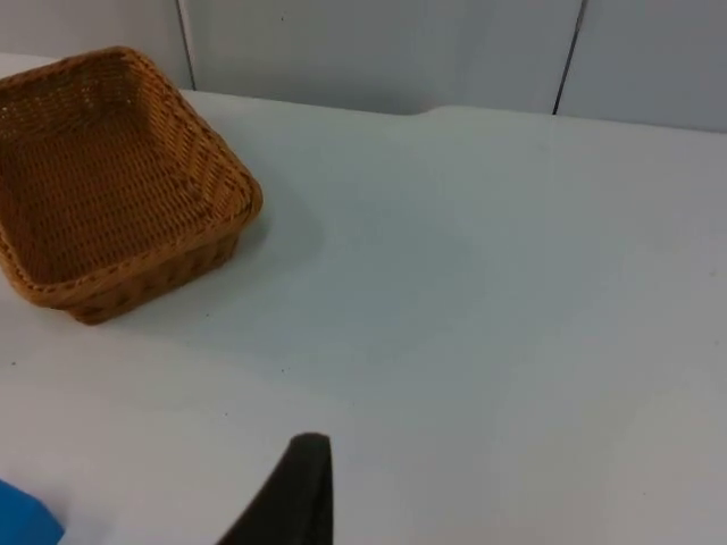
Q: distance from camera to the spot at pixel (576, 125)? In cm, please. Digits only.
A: 72.5
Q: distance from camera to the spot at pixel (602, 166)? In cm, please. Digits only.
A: 68.4
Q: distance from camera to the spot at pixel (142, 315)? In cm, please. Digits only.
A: 55.7
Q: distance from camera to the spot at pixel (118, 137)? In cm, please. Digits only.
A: 68.2
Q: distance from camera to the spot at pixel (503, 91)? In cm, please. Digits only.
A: 72.3
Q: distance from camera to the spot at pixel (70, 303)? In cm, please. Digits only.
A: 49.4
